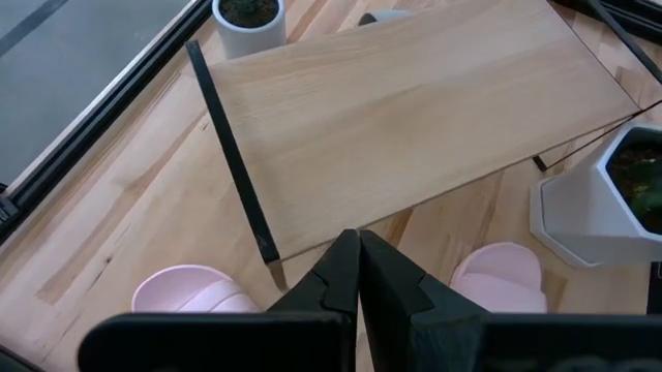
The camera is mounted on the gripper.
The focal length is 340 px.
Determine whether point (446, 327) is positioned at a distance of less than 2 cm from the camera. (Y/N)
N

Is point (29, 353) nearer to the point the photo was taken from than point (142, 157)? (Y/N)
Y

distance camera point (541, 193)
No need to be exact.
44 cm

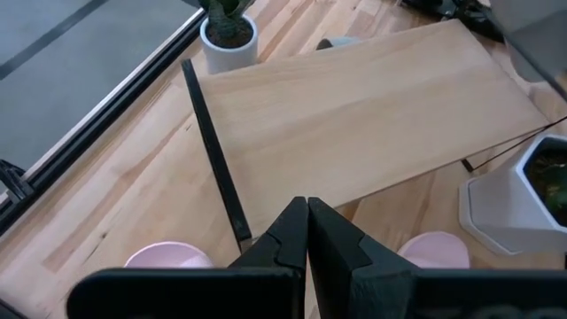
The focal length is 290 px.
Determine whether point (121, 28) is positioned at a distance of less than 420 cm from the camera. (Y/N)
Y

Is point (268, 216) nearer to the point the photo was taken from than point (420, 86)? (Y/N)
Y

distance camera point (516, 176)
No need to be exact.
34 cm

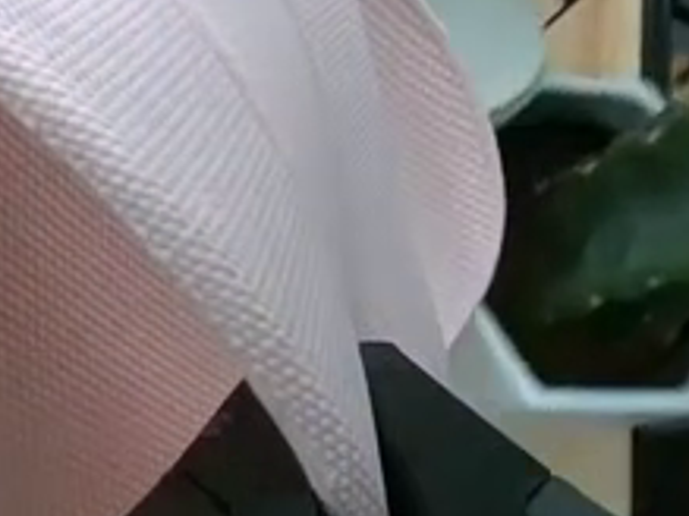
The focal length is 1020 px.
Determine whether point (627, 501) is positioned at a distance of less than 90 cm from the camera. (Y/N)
Y

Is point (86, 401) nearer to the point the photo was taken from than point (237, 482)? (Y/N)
N

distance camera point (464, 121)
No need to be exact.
17 cm

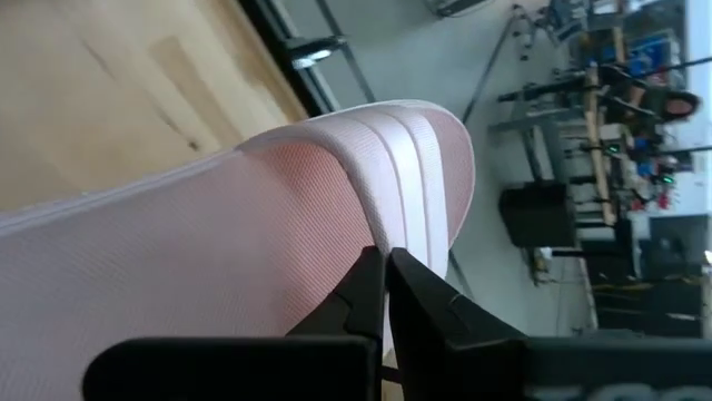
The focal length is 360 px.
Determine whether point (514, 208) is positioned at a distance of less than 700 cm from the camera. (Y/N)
Y

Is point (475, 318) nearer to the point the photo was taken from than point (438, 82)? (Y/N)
Y

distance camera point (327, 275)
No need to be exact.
15 cm

